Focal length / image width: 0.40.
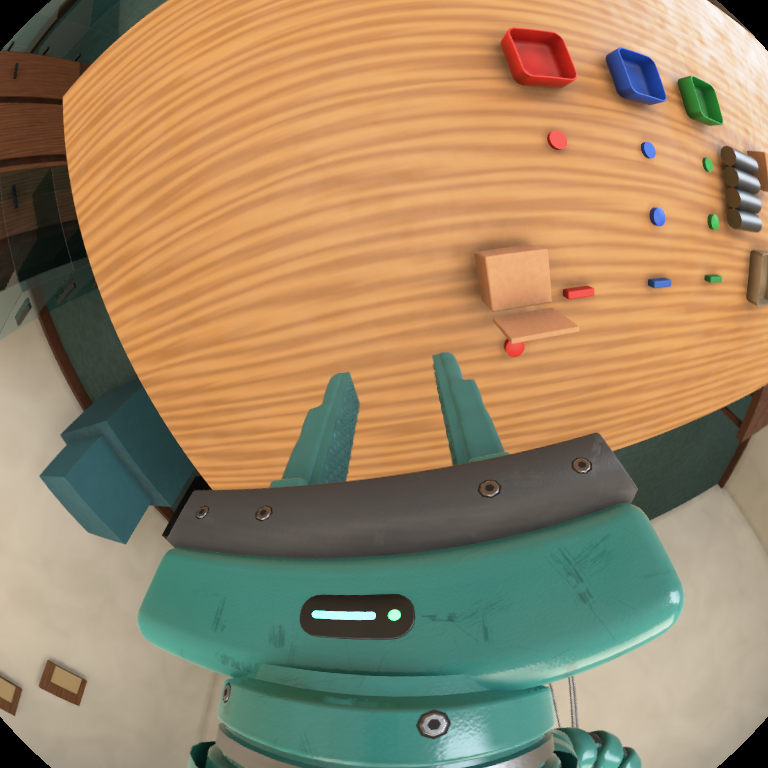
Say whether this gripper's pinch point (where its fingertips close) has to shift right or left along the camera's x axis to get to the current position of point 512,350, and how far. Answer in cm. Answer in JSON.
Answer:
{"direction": "right", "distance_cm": 13.0}

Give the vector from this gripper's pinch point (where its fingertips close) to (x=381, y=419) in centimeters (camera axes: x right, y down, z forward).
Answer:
(-0.8, 4.4, 21.3)

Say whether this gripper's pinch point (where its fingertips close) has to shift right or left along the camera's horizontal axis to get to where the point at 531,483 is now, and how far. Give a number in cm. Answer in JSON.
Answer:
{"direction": "right", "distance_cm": 2.4}

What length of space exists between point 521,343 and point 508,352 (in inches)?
0.68

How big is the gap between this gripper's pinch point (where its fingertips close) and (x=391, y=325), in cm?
16.3

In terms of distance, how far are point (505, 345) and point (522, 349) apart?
19 millimetres

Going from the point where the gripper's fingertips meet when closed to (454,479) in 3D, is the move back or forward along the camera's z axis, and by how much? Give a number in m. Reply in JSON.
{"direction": "back", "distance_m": 0.092}

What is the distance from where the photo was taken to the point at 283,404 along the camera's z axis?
36.0cm

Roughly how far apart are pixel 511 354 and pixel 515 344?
0.012m

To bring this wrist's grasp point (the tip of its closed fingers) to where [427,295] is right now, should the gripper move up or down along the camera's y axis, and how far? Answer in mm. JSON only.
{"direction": "up", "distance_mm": 84}

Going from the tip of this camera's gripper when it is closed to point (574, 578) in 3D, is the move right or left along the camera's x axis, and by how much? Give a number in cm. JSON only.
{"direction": "right", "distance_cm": 2.4}

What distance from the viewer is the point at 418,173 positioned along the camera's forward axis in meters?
0.229

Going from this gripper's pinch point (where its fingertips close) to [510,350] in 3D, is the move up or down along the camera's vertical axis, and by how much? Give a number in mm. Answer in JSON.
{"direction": "up", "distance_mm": 33}

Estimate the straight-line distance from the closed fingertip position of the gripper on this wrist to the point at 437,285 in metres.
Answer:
0.166

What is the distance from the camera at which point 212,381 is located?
348mm

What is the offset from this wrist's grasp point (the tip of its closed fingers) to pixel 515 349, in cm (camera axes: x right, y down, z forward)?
(13.3, -3.4, 14.9)

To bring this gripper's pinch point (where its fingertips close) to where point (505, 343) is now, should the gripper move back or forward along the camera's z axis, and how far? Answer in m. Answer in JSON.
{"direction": "forward", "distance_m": 0.153}

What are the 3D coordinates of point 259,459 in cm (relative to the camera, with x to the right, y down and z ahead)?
(-18.2, 11.0, 41.3)

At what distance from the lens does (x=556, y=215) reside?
236mm

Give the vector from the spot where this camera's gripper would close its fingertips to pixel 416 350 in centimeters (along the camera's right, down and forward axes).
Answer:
(2.9, -3.3, 16.6)
